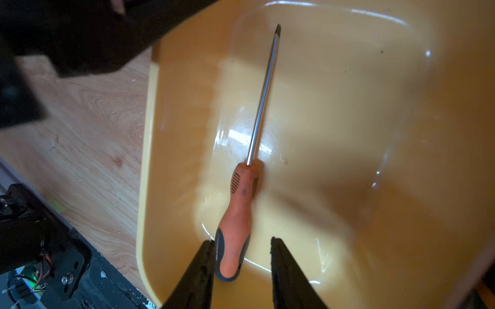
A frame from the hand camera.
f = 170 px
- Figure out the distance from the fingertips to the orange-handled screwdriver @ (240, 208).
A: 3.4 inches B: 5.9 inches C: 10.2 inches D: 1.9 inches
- D
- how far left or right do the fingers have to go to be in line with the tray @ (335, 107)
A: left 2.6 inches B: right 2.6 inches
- B
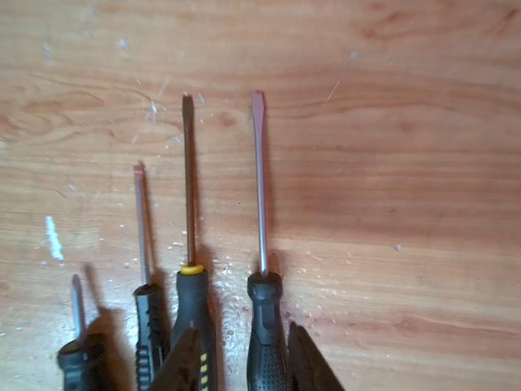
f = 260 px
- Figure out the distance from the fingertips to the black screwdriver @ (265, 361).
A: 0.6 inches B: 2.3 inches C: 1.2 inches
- B
